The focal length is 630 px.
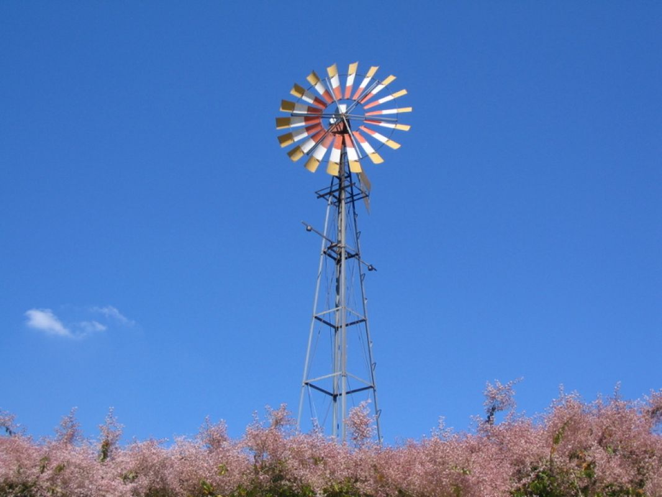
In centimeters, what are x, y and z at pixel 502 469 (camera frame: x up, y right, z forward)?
(-376, 292, 1070)

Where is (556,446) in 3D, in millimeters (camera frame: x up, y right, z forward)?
(-3554, 4045, 11297)

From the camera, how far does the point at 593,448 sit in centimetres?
1078

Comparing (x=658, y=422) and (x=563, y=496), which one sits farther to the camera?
(x=658, y=422)

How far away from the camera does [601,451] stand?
1051 centimetres

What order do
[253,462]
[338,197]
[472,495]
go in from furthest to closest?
1. [338,197]
2. [253,462]
3. [472,495]

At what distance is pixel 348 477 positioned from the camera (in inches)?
458

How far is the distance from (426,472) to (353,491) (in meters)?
1.88

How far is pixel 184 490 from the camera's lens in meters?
11.3

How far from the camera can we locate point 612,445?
1188 cm

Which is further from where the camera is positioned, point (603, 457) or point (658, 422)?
point (658, 422)

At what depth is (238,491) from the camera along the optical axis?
11.2 metres

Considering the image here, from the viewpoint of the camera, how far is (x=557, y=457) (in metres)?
10.7

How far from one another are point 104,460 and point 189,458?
6.02 feet

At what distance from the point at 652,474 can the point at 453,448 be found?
11.0 feet

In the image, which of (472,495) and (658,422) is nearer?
(472,495)

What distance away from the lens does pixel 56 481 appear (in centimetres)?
1078

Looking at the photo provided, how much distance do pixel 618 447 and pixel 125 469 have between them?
9.17 m

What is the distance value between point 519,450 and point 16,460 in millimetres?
8753

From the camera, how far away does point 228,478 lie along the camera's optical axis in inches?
437

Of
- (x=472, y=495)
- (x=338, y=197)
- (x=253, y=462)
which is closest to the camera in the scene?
(x=472, y=495)

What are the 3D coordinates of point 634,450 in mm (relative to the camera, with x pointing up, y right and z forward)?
(-3719, 5610, 11602)

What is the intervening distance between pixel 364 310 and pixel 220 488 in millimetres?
9834
